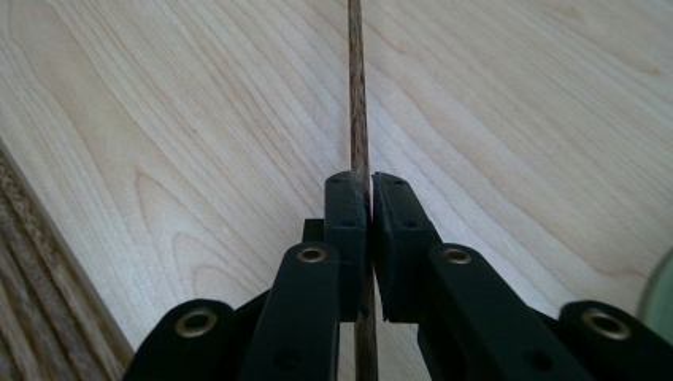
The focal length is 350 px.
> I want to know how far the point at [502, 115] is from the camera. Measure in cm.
15.5
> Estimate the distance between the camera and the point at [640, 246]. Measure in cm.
13.5
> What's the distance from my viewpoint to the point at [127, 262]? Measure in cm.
12.4
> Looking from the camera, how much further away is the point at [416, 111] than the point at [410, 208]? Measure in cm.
6.7
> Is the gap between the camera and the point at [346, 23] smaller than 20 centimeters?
Yes.
